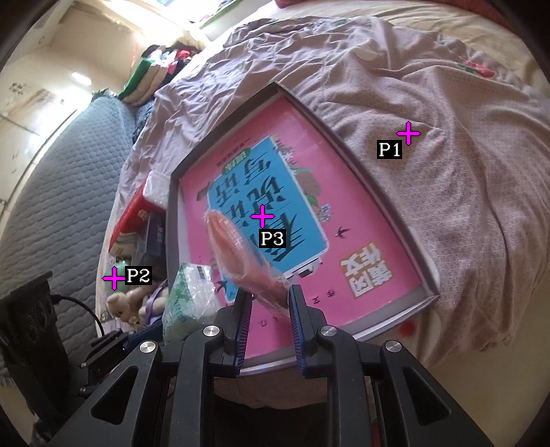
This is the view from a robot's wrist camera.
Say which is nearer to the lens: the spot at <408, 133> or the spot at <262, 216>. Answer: Pretty sure it's the spot at <408, 133>.
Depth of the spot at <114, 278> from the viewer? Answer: Estimated at 0.251 m.
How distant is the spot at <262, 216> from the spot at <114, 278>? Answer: Approximately 0.246 m.
